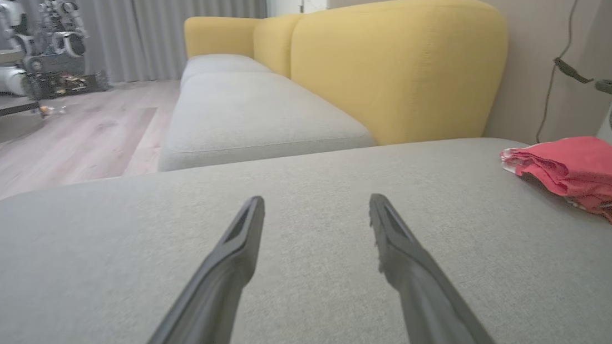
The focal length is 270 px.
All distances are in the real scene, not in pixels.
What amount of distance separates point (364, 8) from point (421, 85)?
1.407ft

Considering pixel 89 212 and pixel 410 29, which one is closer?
pixel 89 212

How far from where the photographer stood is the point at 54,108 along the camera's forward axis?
215.2 cm

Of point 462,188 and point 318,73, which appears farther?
point 318,73

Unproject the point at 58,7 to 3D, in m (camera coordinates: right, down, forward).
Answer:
(-2.283, -1.524, 2.484)

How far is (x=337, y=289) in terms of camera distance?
0.768 feet

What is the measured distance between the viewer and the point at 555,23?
0.611m

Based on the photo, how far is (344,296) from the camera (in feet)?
0.747

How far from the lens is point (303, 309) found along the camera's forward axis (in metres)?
0.217

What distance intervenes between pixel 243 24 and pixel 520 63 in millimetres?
2451

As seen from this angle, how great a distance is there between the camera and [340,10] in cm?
111.4

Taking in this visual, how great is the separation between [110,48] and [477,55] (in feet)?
12.084

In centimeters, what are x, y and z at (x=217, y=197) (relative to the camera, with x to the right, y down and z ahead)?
(-11.6, 3.3, 36.0)

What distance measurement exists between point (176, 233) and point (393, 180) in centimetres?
29.3

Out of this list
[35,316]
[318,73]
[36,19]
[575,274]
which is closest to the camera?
[35,316]

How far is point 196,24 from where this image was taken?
2511mm

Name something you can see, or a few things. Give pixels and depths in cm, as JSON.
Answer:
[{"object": "yellow backrest", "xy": [399, 68], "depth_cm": 70.2}, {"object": "red garment", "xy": [582, 173], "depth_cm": 32.0}]

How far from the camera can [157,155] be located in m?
1.419
